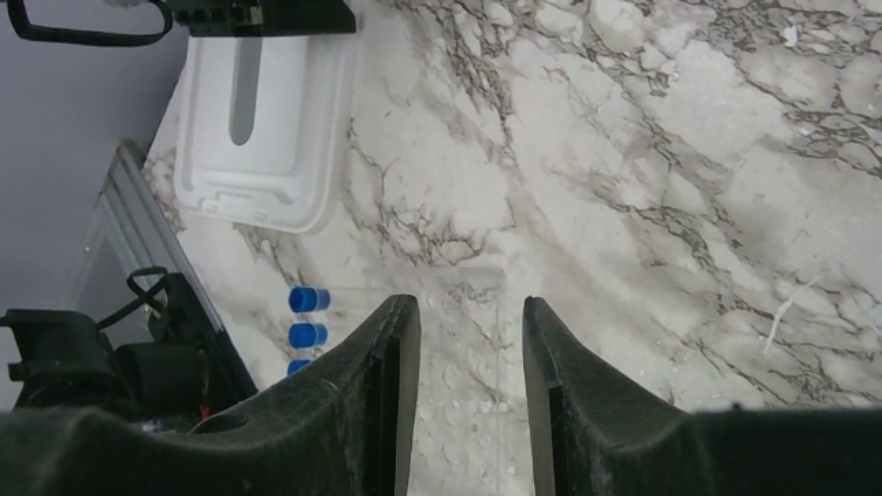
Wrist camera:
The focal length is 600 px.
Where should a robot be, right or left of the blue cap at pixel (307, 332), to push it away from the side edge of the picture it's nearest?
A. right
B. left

B

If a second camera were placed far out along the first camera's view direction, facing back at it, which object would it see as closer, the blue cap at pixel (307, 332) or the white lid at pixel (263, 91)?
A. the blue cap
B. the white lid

B

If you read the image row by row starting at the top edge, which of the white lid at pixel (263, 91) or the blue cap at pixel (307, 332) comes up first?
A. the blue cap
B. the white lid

B

